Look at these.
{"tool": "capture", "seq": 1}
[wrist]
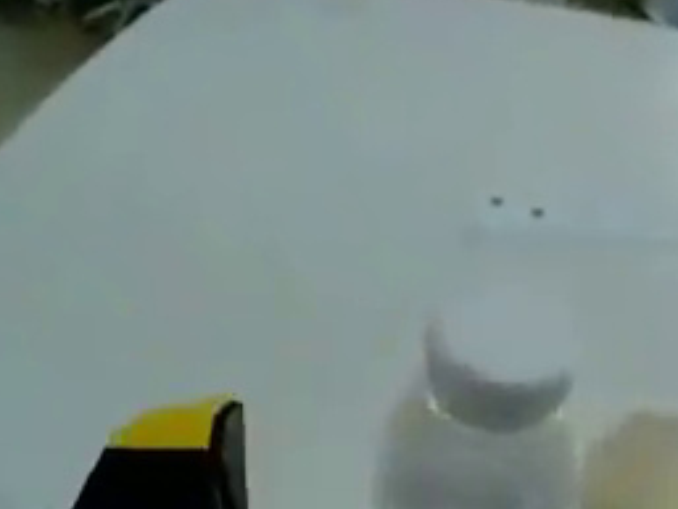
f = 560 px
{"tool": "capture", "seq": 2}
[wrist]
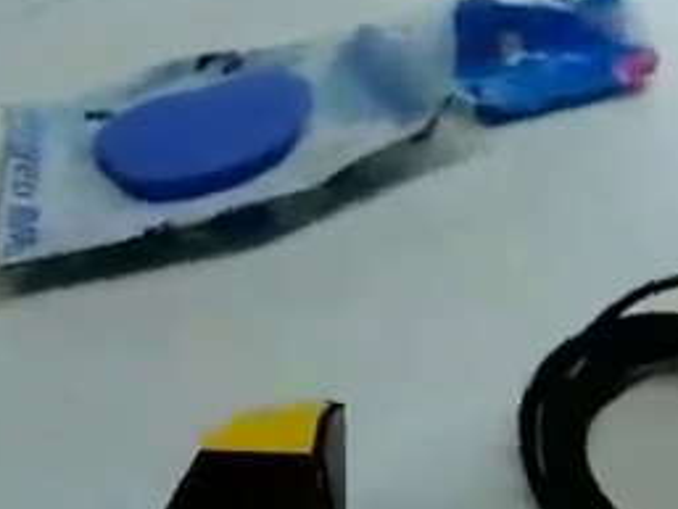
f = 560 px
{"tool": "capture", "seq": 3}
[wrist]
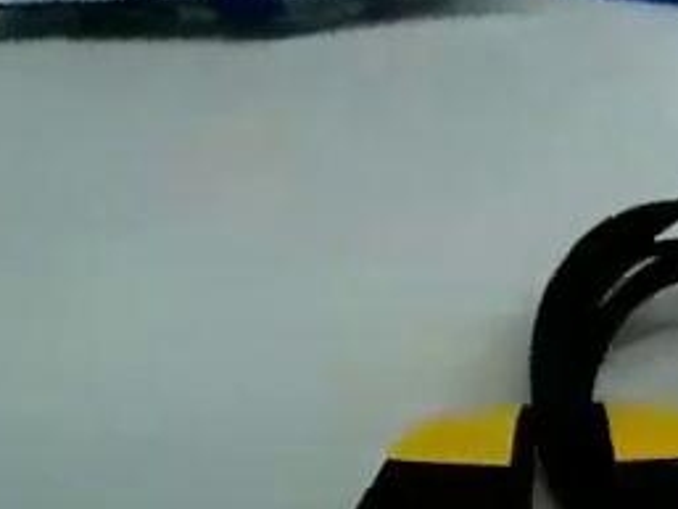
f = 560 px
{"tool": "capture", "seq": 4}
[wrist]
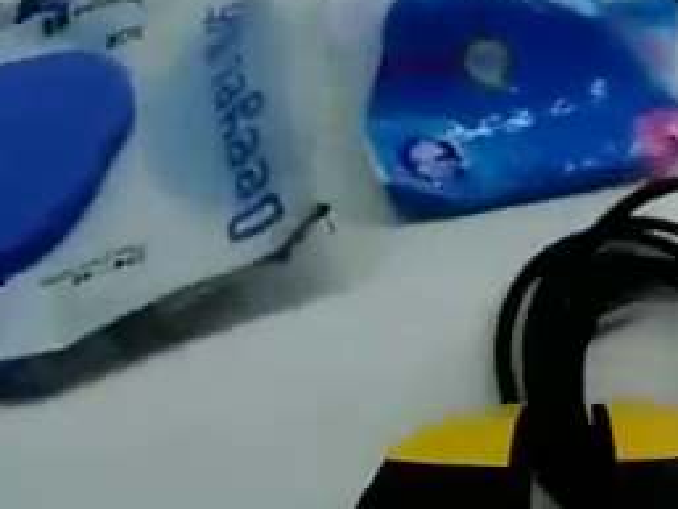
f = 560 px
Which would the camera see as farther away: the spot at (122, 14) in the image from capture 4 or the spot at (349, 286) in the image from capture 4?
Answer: the spot at (122, 14) in the image from capture 4
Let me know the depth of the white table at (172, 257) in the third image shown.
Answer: 14.9 cm
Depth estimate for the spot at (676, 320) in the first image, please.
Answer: 32.3 cm
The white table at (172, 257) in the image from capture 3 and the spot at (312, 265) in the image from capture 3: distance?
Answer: 3.9 cm
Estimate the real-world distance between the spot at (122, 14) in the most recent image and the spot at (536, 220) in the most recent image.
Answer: 15.8 cm
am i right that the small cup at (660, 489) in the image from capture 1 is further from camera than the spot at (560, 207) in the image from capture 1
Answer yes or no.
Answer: no
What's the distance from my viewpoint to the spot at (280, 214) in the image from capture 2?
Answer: 23.1 cm
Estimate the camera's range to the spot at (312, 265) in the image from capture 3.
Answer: 15.1 cm
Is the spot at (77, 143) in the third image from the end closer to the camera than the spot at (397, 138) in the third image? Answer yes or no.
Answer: no
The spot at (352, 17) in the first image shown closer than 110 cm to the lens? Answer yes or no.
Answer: yes
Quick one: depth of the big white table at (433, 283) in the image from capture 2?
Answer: 20.5 cm
